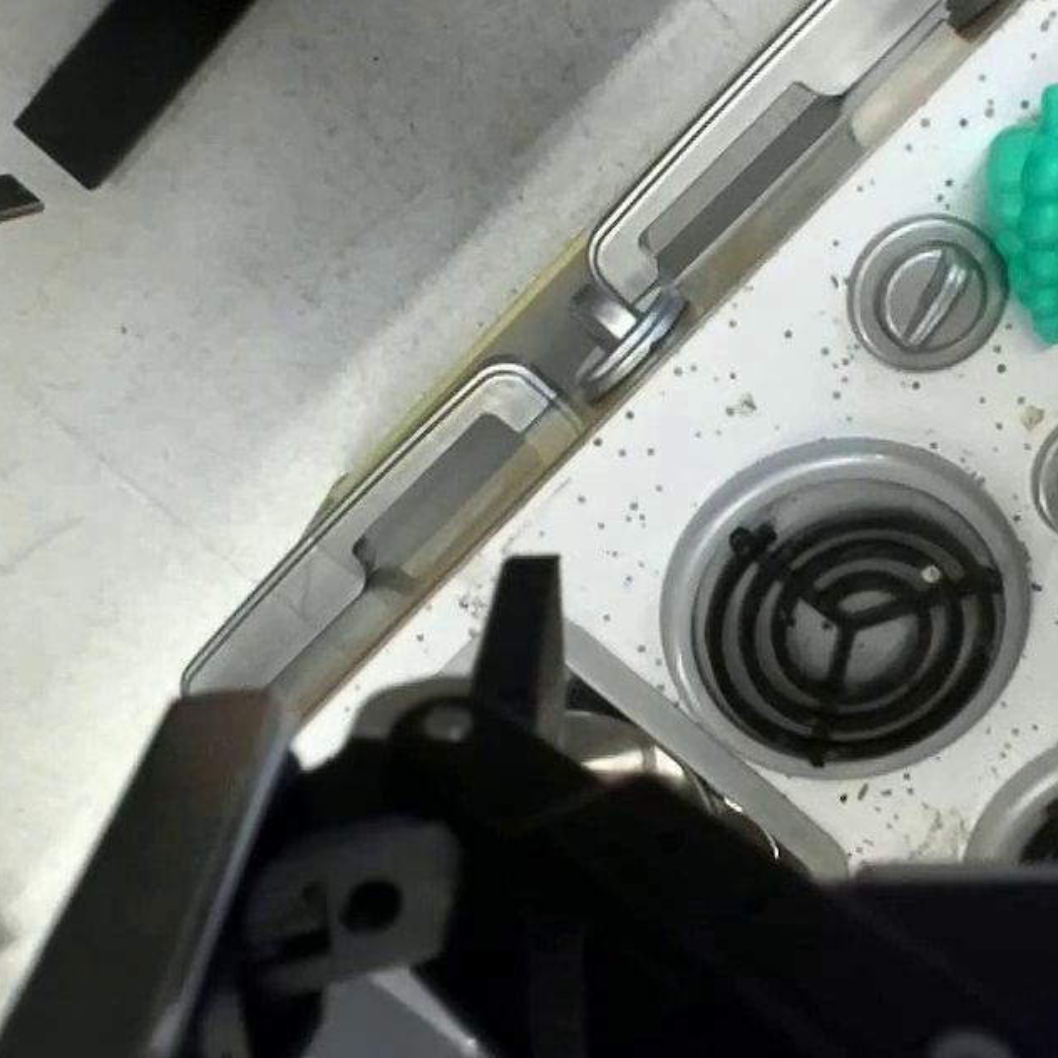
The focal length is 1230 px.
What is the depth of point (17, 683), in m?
1.087
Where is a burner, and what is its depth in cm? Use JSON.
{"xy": [856, 603], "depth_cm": 44.3}
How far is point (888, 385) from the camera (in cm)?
42.5
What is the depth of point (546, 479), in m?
0.441
